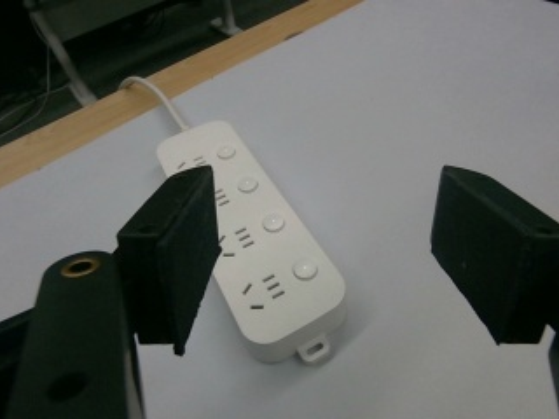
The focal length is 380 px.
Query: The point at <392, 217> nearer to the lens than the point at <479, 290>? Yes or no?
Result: no
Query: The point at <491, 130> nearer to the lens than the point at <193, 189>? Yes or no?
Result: no
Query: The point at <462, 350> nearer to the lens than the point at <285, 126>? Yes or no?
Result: yes
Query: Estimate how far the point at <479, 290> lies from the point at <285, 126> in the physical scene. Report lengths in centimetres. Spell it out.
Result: thirty-one centimetres
